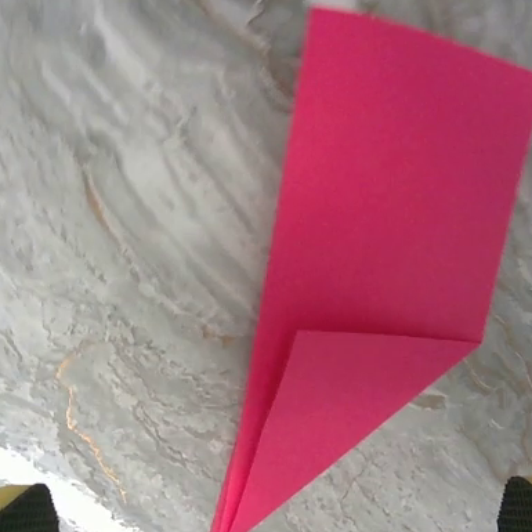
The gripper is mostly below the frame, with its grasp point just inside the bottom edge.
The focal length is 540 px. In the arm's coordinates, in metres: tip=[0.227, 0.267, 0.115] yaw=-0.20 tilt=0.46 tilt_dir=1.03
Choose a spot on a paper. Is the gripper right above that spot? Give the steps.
Paper: at (413, 122)
Going straight down, the gripper lands at: (230, 399)
Gap right in the picture ≈ 0.070 m
Gap up in the picture ≈ 0.100 m
Picture right, in the arm's axes = (cos(yaw), sin(yaw)) = (cos(-0.20), sin(-0.20)) = (0.980, -0.199)
Picture up, in the arm's axes = (-sin(yaw), cos(yaw)) = (0.199, 0.980)
Move = gap right × picture right + gap up × picture up = 0.070 × (0.980, -0.199) + 0.100 × (0.199, 0.980) = (0.089, 0.084) m
Goal = tip + move = (0.227, 0.267) + (0.089, 0.084) = (0.316, 0.351) m
Length of the move = √(0.089² + 0.084²) = 0.122 m
Lined up (within 0.02 m)? 0.122 ≥ 0.02, so no
